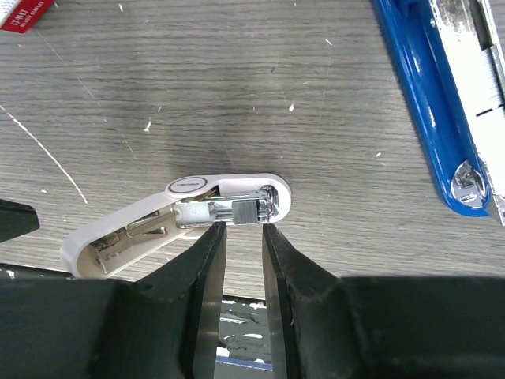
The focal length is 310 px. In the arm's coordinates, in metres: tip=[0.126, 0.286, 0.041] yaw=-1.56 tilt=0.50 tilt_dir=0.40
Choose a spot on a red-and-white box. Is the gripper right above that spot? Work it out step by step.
Red-and-white box: at (20, 15)
Spot straight below the gripper: (249, 216)
Error right in the picture ≈ -0.111 m
Error up in the picture ≈ 0.095 m
Picture right, in the arm's axes = (cos(yaw), sin(yaw)) = (cos(-1.56), sin(-1.56)) = (0.011, -1.000)
Picture up, in the arm's axes = (-sin(yaw), cos(yaw)) = (1.000, 0.011)
Move = error right × picture right + error up × picture up = -0.111 × (0.011, -1.000) + 0.095 × (1.000, 0.011) = (0.094, 0.112) m
New position = tip + move = (0.126, 0.286) + (0.094, 0.112) = (0.220, 0.398) m
Distance to move = √(0.094² + 0.112²) = 0.146 m
Lined up (within 0.02 m)? 0.146 ≥ 0.02, so no
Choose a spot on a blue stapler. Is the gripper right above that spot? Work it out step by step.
Blue stapler: at (443, 43)
Spot straight below the gripper: (249, 216)
Error right in the picture ≈ 0.070 m
Error up in the picture ≈ 0.082 m
Picture right, in the arm's axes = (cos(yaw), sin(yaw)) = (cos(-1.56), sin(-1.56)) = (0.011, -1.000)
Picture up, in the arm's axes = (-sin(yaw), cos(yaw)) = (1.000, 0.011)
Move = error right × picture right + error up × picture up = 0.070 × (0.011, -1.000) + 0.082 × (1.000, 0.011) = (0.083, -0.069) m
New position = tip + move = (0.126, 0.286) + (0.083, -0.069) = (0.209, 0.217) m
Distance to move = √(0.083² + (-0.069)²) = 0.108 m
Lined up (within 0.02 m)? 0.108 ≥ 0.02, so no
